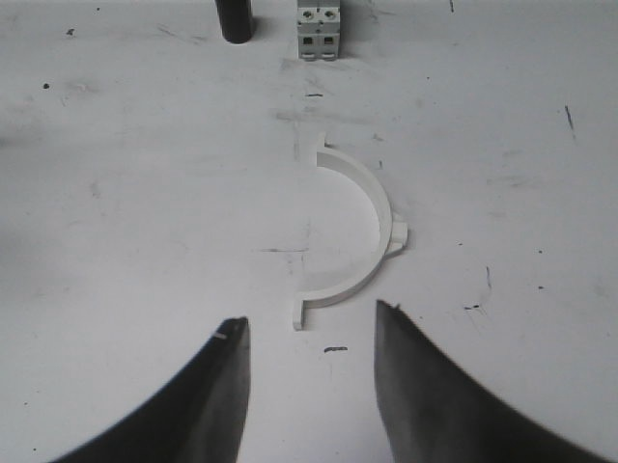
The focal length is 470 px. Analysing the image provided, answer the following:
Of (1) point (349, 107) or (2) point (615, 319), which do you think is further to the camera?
(1) point (349, 107)

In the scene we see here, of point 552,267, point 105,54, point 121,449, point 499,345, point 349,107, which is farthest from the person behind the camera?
point 105,54

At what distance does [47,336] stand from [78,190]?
114 millimetres

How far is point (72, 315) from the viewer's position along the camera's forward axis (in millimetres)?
332

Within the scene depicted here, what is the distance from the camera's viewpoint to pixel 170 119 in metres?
0.41

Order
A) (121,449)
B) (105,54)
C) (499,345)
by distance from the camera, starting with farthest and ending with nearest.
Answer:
(105,54), (499,345), (121,449)

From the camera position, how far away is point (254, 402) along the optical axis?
30.5 centimetres

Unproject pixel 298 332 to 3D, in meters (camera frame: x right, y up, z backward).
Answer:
(-0.005, -0.076, -0.325)

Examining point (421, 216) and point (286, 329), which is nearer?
point (286, 329)

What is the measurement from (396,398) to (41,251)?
13.17 inches

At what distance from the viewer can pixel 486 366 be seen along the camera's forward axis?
0.31 m

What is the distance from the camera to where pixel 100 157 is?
389 millimetres

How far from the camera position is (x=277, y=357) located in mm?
317

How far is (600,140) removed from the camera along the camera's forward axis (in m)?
0.39

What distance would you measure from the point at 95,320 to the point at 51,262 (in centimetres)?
5.9

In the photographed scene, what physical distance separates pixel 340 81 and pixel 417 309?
209 mm

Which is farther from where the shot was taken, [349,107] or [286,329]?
[349,107]

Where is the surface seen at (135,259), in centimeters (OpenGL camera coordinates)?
(-12.5, -2.9, -35.0)

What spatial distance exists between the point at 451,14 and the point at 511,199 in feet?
0.65

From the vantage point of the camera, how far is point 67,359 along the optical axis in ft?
1.05

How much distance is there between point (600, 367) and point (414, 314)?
0.12 metres

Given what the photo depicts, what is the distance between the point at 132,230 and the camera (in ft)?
1.18

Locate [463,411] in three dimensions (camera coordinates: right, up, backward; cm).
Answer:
(2.4, -2.9, -7.2)
